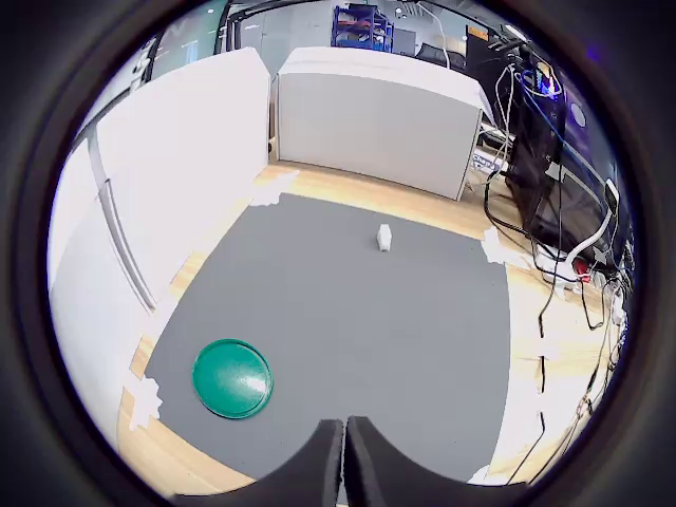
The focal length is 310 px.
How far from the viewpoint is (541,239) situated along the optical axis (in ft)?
1.372

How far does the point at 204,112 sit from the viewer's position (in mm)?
282

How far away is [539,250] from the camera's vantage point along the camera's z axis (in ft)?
1.278

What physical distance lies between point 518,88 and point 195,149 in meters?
0.563

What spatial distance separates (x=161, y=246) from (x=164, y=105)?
6.87 inches

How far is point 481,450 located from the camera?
19.2 cm

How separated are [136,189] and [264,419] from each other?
0.255m

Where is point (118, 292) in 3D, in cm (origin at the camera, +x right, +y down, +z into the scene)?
(-23.2, 3.1, 21.0)

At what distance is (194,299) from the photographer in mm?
309

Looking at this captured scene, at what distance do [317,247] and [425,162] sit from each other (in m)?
0.231

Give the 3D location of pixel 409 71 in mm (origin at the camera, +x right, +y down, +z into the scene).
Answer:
(107, -300, 352)

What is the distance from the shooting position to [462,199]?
485 mm

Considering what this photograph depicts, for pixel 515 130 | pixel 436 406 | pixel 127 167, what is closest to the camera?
pixel 127 167

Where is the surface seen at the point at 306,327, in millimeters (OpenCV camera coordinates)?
(-34, 66, 297)

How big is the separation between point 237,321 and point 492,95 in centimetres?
57.6

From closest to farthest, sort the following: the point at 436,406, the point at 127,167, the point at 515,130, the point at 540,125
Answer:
the point at 127,167, the point at 436,406, the point at 540,125, the point at 515,130

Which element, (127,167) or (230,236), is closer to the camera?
(127,167)

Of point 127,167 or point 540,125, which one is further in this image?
point 540,125

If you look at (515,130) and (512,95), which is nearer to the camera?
(512,95)

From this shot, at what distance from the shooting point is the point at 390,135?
1.411ft

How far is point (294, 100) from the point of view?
0.424m

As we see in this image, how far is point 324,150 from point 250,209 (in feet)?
0.560

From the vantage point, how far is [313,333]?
0.961 ft
